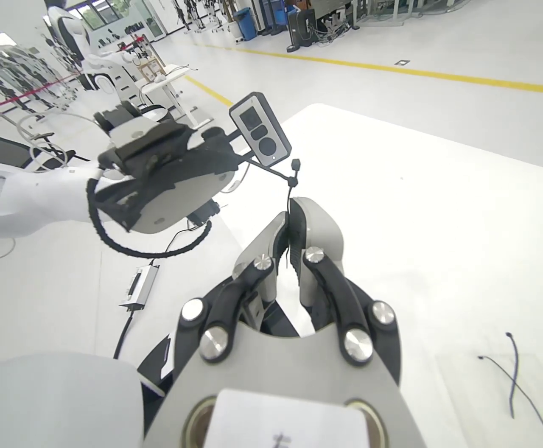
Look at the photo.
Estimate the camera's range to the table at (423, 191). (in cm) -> 43.8 cm.
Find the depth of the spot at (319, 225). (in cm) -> 10.3 cm.
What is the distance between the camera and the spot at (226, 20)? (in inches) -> 182.3 in.
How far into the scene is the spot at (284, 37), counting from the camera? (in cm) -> 386.0 cm.
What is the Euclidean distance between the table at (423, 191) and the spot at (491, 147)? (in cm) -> 134.1 cm.
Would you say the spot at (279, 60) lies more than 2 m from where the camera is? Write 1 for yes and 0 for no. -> 1
